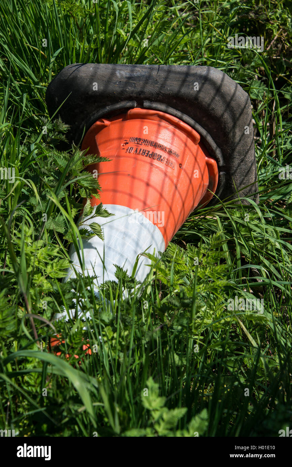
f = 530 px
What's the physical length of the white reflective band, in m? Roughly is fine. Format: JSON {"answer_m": 0.25}
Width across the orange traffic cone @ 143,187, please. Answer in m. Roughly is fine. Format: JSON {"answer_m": 0.37}
